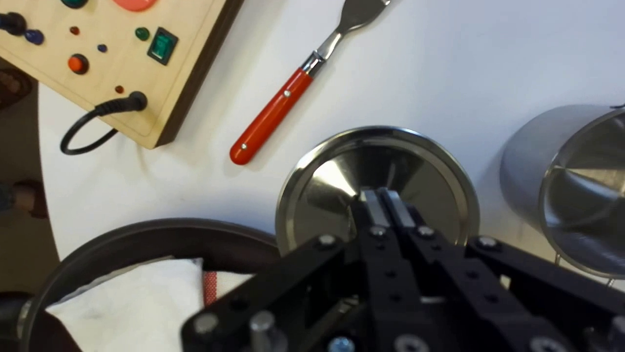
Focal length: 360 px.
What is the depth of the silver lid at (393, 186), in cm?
17.7
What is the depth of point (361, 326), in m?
0.09
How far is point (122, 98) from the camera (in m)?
0.24
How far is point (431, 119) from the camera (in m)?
0.26
